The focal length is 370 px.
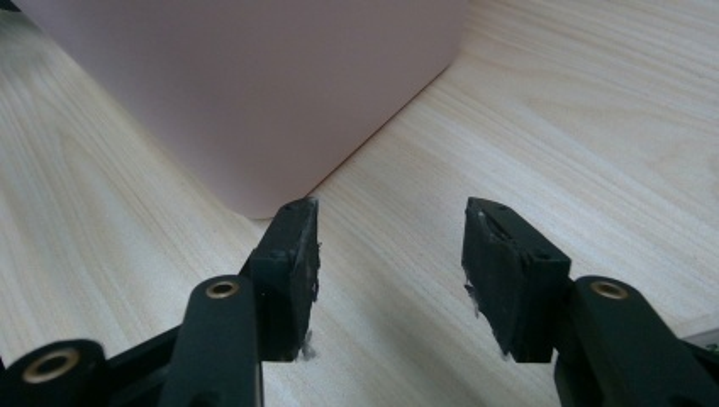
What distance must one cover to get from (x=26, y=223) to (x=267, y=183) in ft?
0.448

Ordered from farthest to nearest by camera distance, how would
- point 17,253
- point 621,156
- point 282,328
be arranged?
point 17,253 → point 621,156 → point 282,328

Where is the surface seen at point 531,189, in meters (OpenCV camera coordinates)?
(0.071, -0.006, 0.151)

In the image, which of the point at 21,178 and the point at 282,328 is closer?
the point at 282,328

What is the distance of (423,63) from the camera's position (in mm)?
170

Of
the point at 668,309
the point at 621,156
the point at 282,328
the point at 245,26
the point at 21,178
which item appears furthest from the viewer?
the point at 21,178

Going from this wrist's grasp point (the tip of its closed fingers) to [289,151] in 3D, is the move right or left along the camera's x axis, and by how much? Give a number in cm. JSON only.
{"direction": "left", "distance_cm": 3.5}

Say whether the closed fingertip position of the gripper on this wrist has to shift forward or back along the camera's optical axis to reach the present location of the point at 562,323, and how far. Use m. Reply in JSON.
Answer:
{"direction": "back", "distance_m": 0.042}

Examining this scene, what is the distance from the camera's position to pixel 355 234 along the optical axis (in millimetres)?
153

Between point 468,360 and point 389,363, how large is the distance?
0.088ft

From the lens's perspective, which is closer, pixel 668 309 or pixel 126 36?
pixel 126 36

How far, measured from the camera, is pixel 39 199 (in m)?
0.188

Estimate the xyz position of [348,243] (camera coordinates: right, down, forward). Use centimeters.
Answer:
(-0.4, 1.6, 15.1)

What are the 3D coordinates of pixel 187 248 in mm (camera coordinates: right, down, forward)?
(-75, 20, 161)

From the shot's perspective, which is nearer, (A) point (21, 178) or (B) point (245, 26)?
(B) point (245, 26)

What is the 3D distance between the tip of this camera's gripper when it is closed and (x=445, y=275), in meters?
0.041

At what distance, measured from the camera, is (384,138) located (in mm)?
175

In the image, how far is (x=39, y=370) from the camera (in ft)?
0.169

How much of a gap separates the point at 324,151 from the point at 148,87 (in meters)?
0.070

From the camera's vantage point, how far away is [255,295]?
0.071 meters

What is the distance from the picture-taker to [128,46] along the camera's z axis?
86 mm

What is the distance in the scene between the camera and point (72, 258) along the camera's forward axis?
167 mm

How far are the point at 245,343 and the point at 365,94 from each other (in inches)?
4.67

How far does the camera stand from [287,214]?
91mm

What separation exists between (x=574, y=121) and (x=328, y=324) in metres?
0.138

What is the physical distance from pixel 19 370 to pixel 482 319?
12.1 centimetres

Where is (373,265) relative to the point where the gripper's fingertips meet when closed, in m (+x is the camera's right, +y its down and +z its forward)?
(-0.003, 0.018, 0.033)
